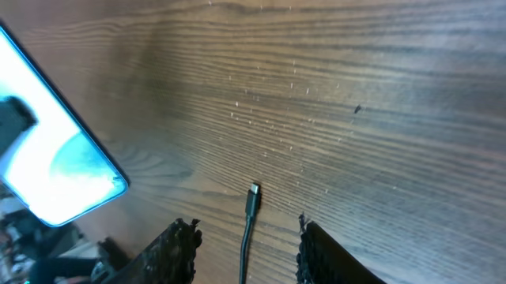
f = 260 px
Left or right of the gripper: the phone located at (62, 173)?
Left.
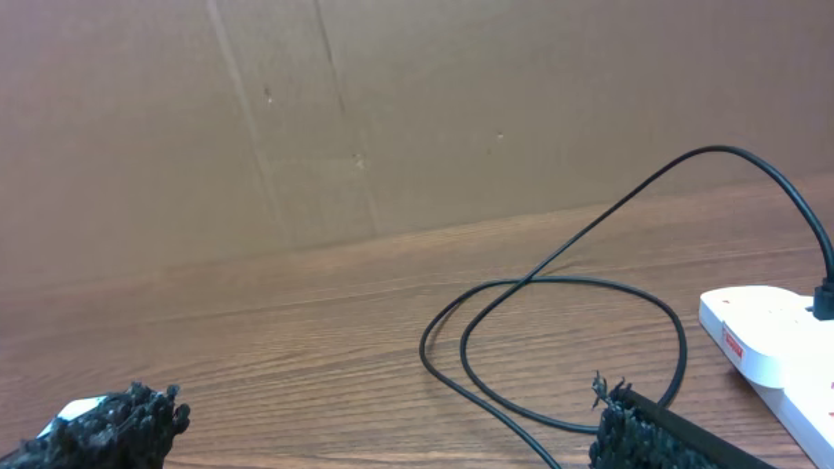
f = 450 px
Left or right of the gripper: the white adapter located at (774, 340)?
Right.
